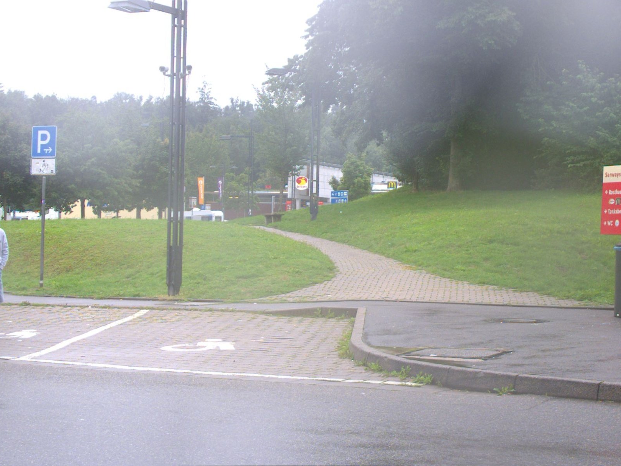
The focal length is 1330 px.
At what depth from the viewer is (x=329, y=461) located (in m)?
8.34

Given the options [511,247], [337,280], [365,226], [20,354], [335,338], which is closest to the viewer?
[20,354]

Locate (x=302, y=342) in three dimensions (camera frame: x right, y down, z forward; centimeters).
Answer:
(-10, 132, 1615)

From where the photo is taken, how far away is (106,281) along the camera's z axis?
1016 inches

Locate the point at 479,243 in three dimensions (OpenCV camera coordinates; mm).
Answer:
(3707, 232, 29207)

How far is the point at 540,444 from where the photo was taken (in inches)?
351

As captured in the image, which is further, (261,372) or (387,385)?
(261,372)

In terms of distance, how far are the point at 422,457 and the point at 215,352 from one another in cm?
700

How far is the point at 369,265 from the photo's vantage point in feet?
91.0

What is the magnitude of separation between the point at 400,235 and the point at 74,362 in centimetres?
2090

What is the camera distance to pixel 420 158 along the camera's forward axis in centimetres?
5378

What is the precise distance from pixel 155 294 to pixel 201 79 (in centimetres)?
386

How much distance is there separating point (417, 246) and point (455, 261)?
9.61 ft

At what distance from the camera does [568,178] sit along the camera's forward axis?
43.4 m

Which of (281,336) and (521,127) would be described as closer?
(281,336)

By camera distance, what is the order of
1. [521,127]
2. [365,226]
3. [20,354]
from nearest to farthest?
[20,354] → [365,226] → [521,127]

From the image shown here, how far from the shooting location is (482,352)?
13.7 m

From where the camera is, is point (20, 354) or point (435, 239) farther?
point (435, 239)

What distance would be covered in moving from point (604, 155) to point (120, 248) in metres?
18.5

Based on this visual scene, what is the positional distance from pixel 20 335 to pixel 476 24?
2649cm

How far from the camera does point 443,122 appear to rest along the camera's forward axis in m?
46.0

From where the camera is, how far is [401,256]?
30536mm

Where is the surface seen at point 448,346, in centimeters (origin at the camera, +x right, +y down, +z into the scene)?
(145, 119, 1402)
